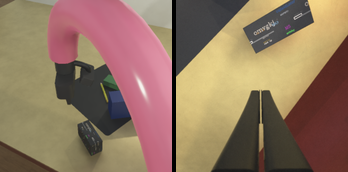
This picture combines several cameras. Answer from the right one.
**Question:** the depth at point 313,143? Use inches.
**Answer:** 14.9

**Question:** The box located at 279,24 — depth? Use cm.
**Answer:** 16.4

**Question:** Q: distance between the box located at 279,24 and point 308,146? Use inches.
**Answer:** 15.0

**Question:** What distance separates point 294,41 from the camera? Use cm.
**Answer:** 22.5

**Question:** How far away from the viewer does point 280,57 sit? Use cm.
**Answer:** 23.6

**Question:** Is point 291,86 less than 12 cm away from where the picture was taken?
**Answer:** No.

